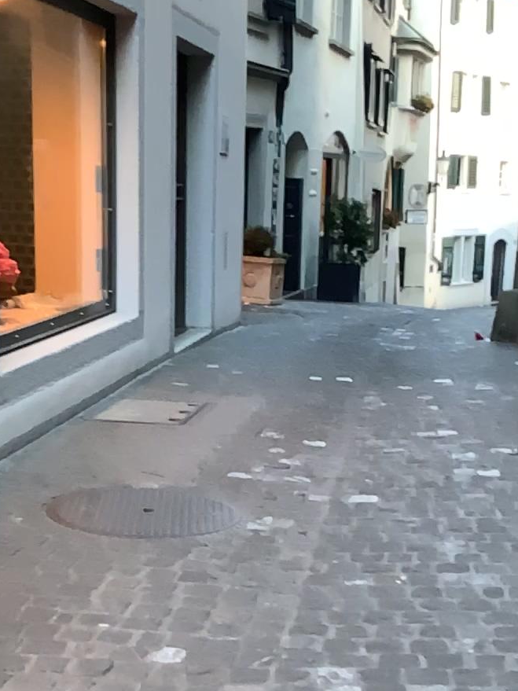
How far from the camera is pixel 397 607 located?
138 inches

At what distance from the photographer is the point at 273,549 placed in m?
4.09

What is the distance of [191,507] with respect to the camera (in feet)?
14.9

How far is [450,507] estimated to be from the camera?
4.56m

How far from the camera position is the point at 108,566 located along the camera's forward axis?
3.87m
